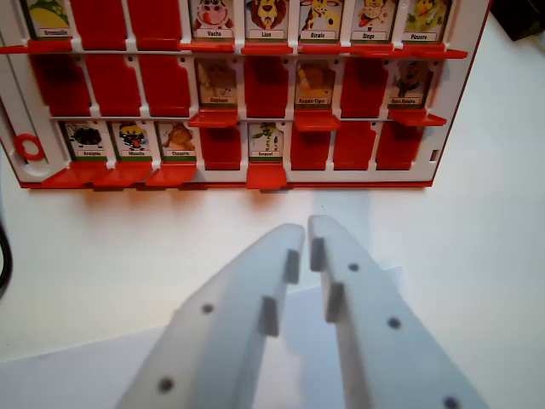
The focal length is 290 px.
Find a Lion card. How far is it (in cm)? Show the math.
Pixel: (266, 14)
Edge pixels: (246, 20), (287, 20)
Size in pixels = 287 - 246 = 41 px
Actual size ~ 2.4 cm
Depth = focal length * actual size / size in pixels = 290 * 2.4 / 41 = 17.0 cm
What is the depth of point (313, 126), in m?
0.17
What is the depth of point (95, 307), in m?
0.20
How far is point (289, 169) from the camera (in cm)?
22.0
